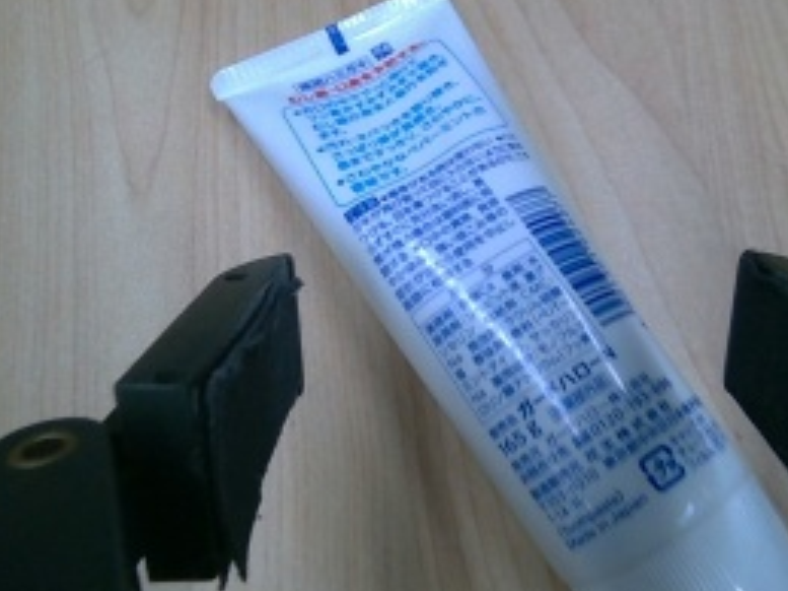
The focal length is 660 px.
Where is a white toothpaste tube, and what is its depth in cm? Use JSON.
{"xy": [372, 108], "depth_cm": 14.6}
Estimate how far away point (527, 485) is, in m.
0.116
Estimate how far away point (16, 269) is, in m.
0.143
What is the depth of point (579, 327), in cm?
11.7
